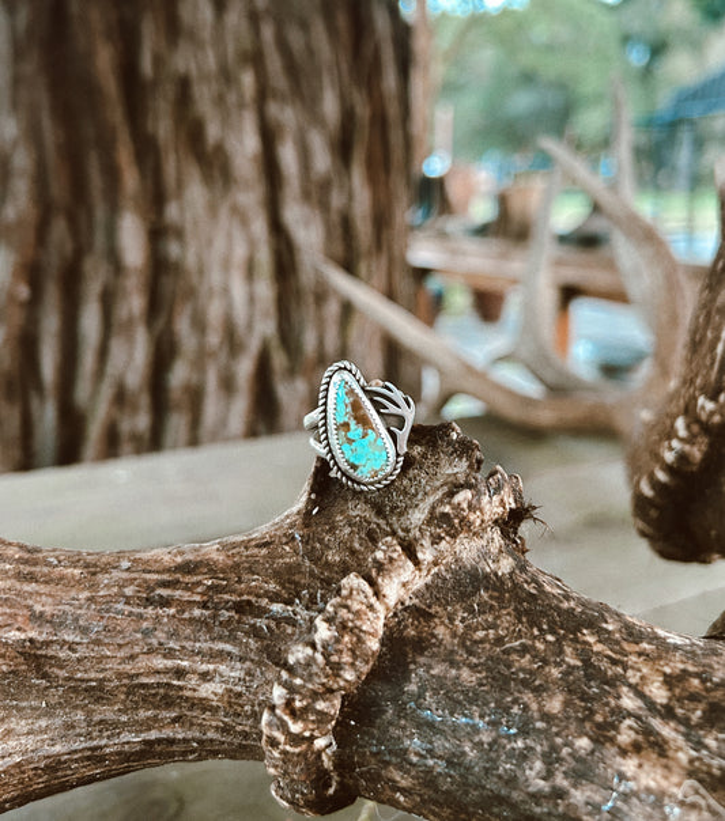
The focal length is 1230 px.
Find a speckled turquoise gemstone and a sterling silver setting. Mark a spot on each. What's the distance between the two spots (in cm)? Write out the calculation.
Speckled turquoise gemstone: pixel (357, 431), depth: about 24.7 cm
Sterling silver setting: pixel (376, 419), depth: about 25.0 cm
Gap in the image plane: about 0.5 cm
Depth gap = 25.0 - 24.7 = 0.3 cm
Total distance = sqrt(gap in the image plane^2 + depth gap^2) = sqrt(0.5^2 + 0.3^2) = 0.6 cm
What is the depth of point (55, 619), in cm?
23.8
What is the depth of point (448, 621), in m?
0.23
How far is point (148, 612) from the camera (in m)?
0.24
